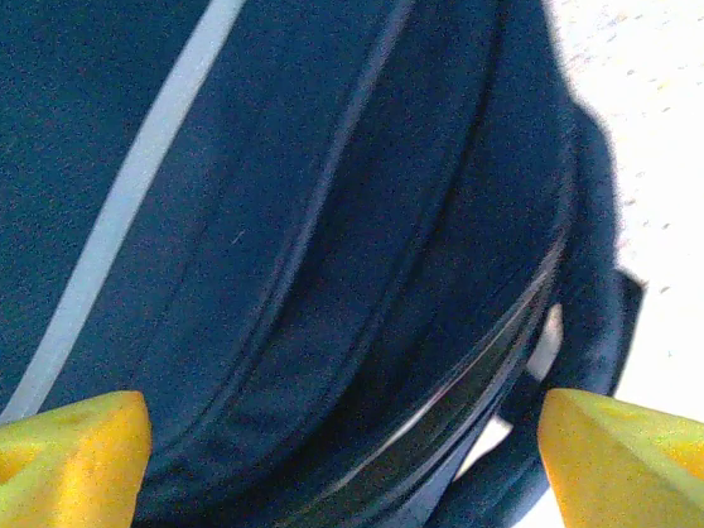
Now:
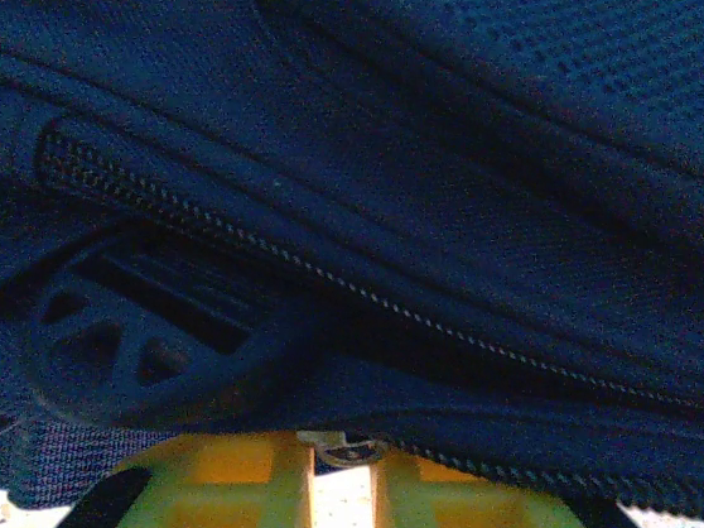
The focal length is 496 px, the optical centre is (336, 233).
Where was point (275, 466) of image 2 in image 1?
on the gripper
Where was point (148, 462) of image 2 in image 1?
on the gripper
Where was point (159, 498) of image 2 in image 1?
on the gripper
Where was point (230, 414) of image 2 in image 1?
on the gripper
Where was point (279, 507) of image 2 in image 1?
on the gripper
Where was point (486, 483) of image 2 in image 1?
on the gripper
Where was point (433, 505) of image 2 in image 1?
on the gripper
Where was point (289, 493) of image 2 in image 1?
on the gripper
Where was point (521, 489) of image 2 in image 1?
on the gripper
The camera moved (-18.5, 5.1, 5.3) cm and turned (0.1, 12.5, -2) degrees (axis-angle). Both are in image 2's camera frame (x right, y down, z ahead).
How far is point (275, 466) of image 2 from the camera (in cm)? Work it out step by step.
In image 1: it moves with the camera, so can't triangulate
Estimated depth: about 6.5 cm
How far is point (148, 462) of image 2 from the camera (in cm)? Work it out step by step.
In image 1: it moves with the camera, so can't triangulate
Estimated depth: about 6.5 cm
